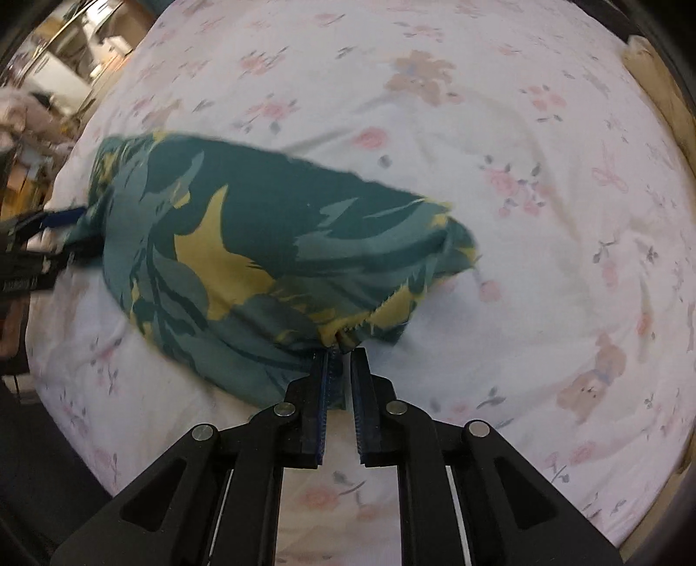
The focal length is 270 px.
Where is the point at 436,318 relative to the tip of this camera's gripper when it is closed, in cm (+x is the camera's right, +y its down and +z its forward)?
(4.9, -2.2, 0.1)

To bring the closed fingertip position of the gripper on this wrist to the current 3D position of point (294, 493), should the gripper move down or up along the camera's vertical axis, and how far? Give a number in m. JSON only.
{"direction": "down", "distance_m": 0.084}

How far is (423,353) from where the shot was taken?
0.424 feet

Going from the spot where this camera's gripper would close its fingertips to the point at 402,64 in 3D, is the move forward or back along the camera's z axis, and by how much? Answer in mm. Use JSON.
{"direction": "forward", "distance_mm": 24}

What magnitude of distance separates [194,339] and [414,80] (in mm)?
229

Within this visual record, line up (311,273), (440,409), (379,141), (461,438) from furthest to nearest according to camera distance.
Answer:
(379,141) > (440,409) > (311,273) > (461,438)

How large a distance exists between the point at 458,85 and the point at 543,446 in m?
0.26

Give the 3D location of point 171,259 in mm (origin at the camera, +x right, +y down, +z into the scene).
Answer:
(-88, -16, 121)

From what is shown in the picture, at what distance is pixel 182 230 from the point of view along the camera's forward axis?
0.12 metres

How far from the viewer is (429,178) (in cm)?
14.0

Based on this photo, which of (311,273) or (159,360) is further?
(159,360)

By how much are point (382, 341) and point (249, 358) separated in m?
0.07

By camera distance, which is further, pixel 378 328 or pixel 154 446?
pixel 154 446

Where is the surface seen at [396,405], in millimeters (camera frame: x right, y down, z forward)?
(18, 37, 79)

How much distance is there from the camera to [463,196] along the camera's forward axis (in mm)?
137

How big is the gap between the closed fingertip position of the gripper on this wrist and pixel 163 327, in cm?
10.6

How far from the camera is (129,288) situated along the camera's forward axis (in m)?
0.14

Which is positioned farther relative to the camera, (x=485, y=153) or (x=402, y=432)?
(x=485, y=153)

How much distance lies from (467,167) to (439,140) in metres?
0.03

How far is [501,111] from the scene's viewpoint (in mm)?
139

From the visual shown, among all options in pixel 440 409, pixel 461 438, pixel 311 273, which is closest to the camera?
pixel 461 438

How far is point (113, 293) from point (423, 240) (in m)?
0.21

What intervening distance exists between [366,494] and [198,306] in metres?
0.14

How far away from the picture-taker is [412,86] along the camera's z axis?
15.0 cm

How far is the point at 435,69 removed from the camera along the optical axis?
0.490 feet

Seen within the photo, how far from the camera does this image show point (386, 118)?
14.8cm

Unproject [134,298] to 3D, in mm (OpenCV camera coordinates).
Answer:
(-136, 6, 141)
